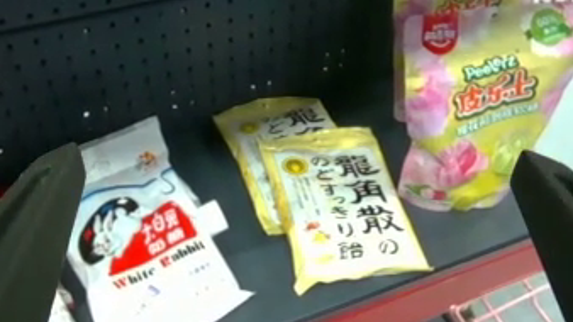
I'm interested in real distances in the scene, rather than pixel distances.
The spot at x=199, y=200 and the spot at x=199, y=299 are 0.13 m apart.
The estimated depth of the spot at x=199, y=299 from the camera is 0.48 m.
The photo places the spot at x=151, y=256 at a depth of 0.48 m.
The camera depth at the spot at x=512, y=231 is 0.58 m.
The depth of the spot at x=199, y=200 is 0.58 m.
The estimated distance from the spot at x=151, y=256 to the spot at x=319, y=133 is 0.24 m.
The estimated distance from the spot at x=512, y=231 to the spot at x=314, y=239 is 0.21 m.
In terms of distance to the camera, between the spot at x=319, y=133 and the spot at x=314, y=239 the larger belongs to the spot at x=319, y=133.
